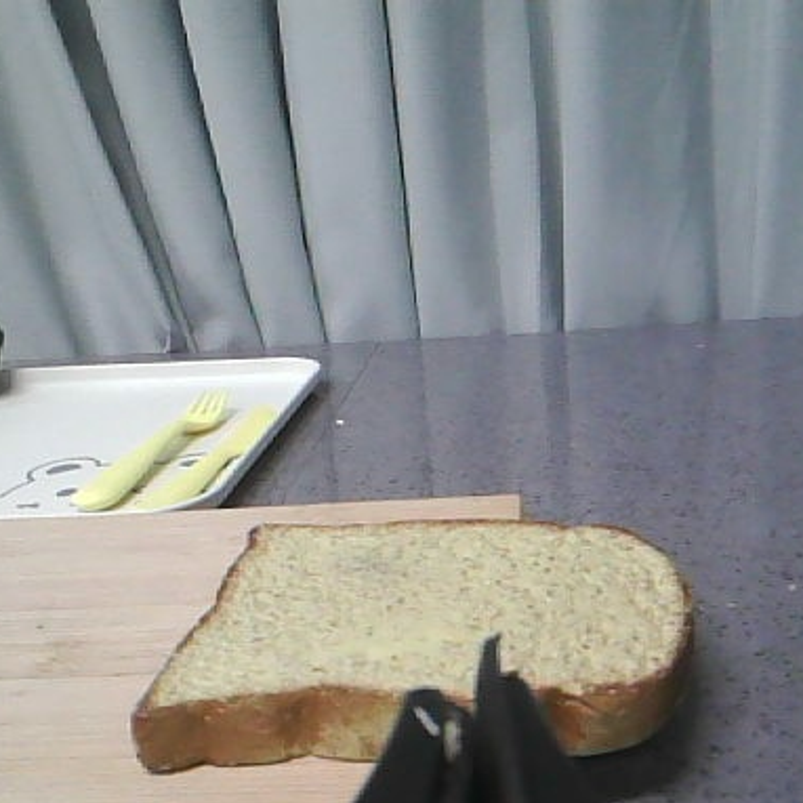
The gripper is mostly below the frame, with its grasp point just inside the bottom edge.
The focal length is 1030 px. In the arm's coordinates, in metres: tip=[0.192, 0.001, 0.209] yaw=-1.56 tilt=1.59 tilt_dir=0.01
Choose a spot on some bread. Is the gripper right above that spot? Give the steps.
Bread: pixel (438, 625)
Where the gripper would land: below the image
Gap right in the image ≈ -0.015 m
Gap up in the image ≈ 0.158 m
Image right, in the arm's axes = (cos(yaw), sin(yaw)) = (cos(-1.56), sin(-1.56)) = (0.011, -1.000)
Image up, in the arm's axes = (-sin(yaw), cos(yaw)) = (1.000, 0.011)
Move = gap right × image right + gap up × image up = -0.015 × (0.011, -1.000) + 0.158 × (1.000, 0.011) = (0.158, 0.017) m
Goal = tip + move = (0.192, 0.001) + (0.158, 0.017) = (0.350, 0.018) m
Length of the move = √(0.158² + 0.017²) = 0.159 m
Lined up (within 0.02 m)? 0.159 ≥ 0.02, so no
